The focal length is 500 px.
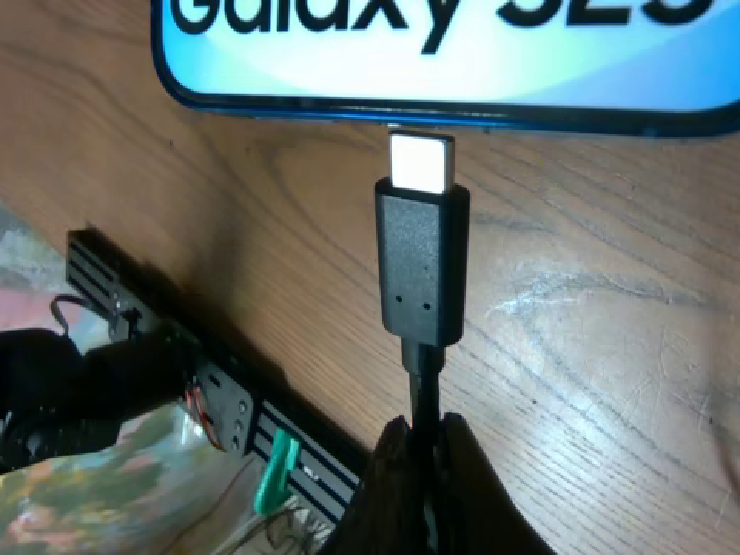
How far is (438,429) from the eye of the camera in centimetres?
8.7

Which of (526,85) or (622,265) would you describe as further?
(622,265)

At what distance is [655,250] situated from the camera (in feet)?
0.710

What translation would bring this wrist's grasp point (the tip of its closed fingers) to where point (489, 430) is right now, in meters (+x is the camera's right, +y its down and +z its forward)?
(0.063, 0.057, 0.197)

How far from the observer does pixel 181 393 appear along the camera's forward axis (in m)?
0.427

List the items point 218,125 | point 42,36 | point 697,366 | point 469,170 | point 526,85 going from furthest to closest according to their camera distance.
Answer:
1. point 42,36
2. point 218,125
3. point 469,170
4. point 697,366
5. point 526,85

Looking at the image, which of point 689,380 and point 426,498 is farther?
point 689,380

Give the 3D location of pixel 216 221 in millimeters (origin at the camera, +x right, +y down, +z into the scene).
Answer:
(-120, -45, 407)

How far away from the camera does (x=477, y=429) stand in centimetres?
29.7

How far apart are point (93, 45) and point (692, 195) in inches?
19.71

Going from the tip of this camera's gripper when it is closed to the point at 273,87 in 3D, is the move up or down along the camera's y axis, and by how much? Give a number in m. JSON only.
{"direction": "up", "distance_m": 0.067}

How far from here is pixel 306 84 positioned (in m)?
0.082

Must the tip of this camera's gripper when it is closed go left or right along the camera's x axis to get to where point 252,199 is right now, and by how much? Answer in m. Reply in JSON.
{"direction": "left", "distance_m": 0.094}

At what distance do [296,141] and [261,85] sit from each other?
0.852 ft

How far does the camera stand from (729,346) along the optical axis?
0.204 meters

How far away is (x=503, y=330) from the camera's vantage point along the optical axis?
27.3 centimetres

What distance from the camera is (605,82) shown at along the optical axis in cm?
6.1

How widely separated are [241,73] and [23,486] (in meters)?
1.371

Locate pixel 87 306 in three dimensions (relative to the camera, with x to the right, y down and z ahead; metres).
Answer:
(-0.284, 0.029, 0.527)

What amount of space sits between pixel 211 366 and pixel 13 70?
43.2cm

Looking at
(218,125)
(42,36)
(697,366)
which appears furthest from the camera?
(42,36)

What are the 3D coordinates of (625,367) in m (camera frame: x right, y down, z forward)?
(0.125, 0.044, 0.235)

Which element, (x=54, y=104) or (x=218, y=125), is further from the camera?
(x=54, y=104)

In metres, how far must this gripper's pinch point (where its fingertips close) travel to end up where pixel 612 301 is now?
0.178

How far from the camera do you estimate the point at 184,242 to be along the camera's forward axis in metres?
0.440

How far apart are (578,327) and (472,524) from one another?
0.208m

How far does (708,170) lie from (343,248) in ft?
0.690
